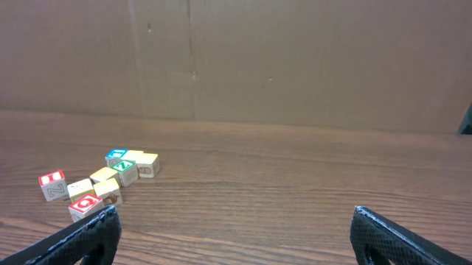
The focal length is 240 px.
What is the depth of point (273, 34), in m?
0.543
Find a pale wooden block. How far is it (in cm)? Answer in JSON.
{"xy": [53, 183], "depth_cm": 35.7}
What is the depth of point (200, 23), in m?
0.551
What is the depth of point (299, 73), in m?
0.572
